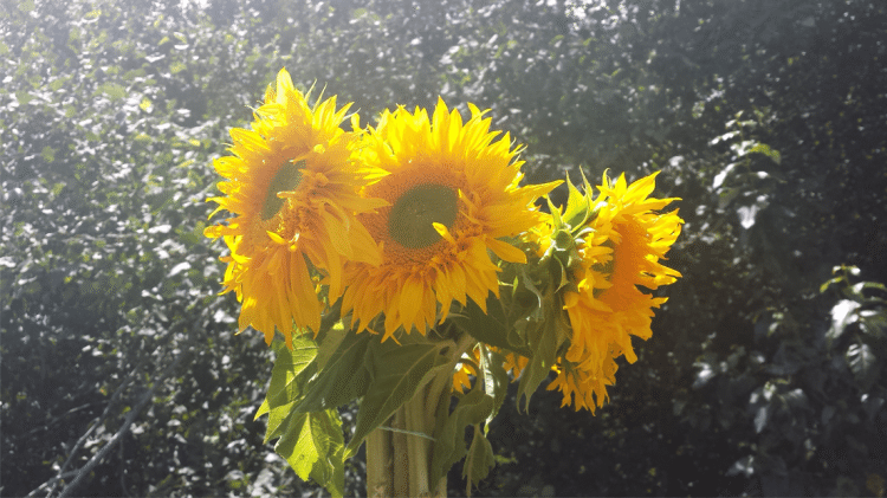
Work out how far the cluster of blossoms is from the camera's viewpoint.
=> The cluster of blossoms sits about 556 millimeters away.
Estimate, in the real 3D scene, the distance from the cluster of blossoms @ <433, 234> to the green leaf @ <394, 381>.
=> That's roughly 132 millimeters.
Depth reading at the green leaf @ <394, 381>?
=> Roughly 617 millimeters from the viewpoint.
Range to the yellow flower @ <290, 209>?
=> Depth: 535 millimeters.
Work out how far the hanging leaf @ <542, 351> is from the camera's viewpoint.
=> Its depth is about 602 millimeters.
